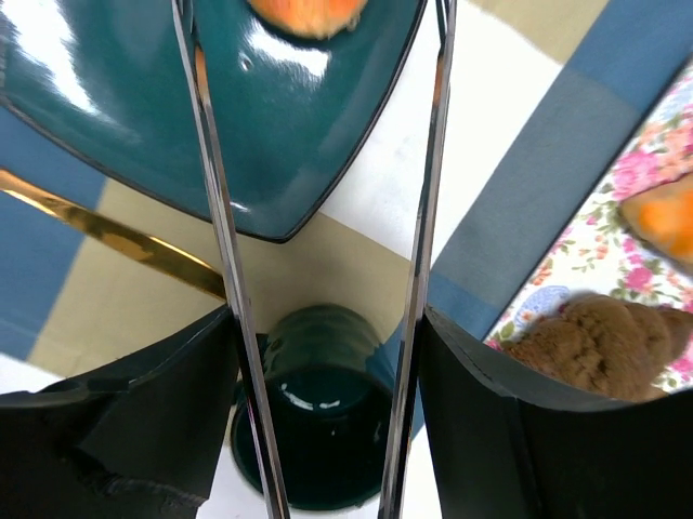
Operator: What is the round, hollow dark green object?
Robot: Cup
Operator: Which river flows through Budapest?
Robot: The Danube
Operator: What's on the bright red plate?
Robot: The plate is teal, not red; an orange object is on it.
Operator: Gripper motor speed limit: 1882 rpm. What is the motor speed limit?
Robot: 1882 rpm
Operator: Who is nearer to the camera, the dark cup near [314, 411] or pixel [184, 429]? Return JSON.
Robot: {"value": "pixel [184, 429]"}
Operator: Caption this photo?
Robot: A gripper hovers over a dark green cup on a checked cloth, near a glossy teal plate.
